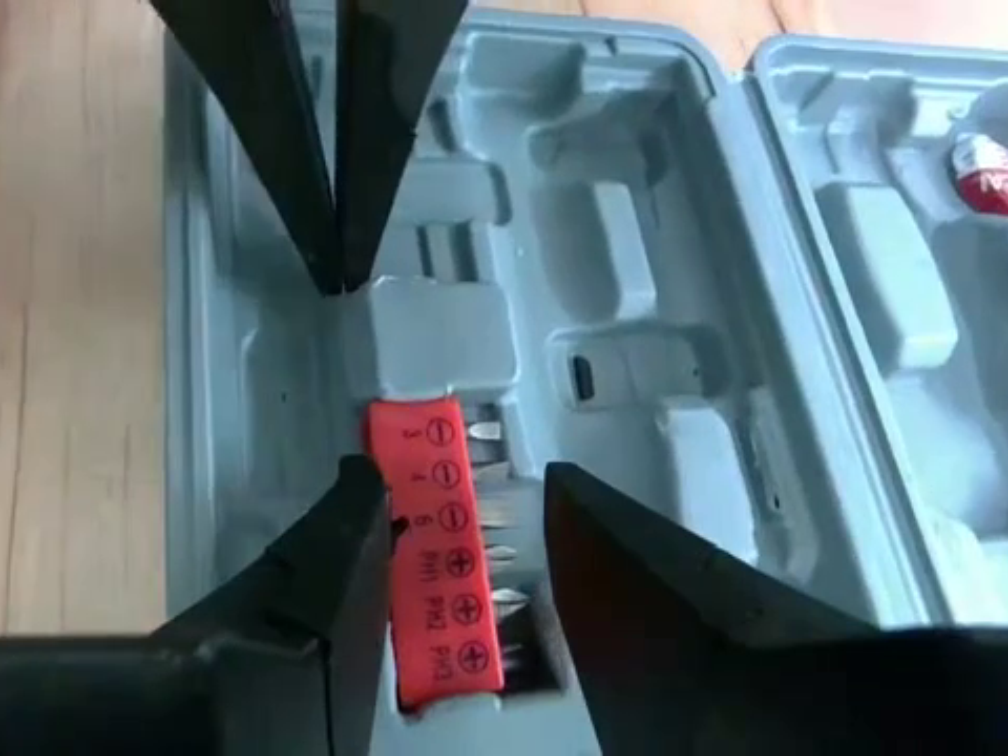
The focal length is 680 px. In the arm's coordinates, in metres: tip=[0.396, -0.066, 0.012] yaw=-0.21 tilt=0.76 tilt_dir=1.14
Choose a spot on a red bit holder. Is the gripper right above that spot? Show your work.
Red bit holder: at (444, 631)
Going straight down, the gripper lands at: (461, 505)
Offset right in the picture ≈ -0.003 m
Offset up in the picture ≈ -0.020 m
Picture right, in the arm's axes = (cos(yaw), sin(yaw)) = (cos(-0.21), sin(-0.21)) = (0.978, -0.208)
Picture up, in the arm's axes = (-sin(yaw), cos(yaw)) = (0.208, 0.978)
Move = offset right * picture right + offset up * picture up = -0.003 * (0.978, -0.208) + (-0.020) * (0.208, 0.978) = (-0.007, -0.019) m
New position = tip + move = (0.396, -0.066) + (-0.007, -0.019) = (0.389, -0.085) m
Distance to move = sqrt((-0.007)^2 + (-0.019)^2) = 0.02025 m
Lined up (within 0.02 m)? 0.02025 >= 0.02, so no
